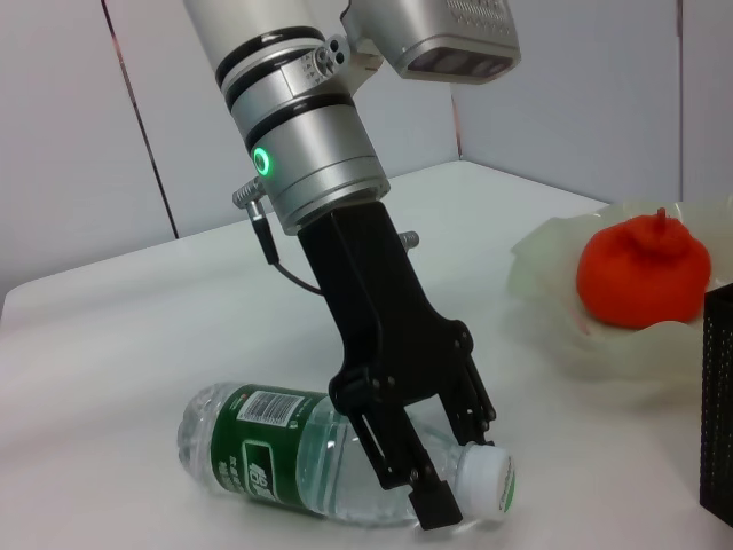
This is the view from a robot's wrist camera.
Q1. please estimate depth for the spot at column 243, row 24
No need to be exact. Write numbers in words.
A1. thirty-one centimetres

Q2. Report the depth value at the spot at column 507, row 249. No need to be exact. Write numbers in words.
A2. sixty-six centimetres

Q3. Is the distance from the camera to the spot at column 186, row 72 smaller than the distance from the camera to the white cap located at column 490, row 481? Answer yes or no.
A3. no

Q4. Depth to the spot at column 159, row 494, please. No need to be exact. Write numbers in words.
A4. forty-one centimetres

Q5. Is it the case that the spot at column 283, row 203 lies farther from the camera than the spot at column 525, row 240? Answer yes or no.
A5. no

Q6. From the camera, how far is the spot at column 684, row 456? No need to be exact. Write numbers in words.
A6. thirty-six centimetres

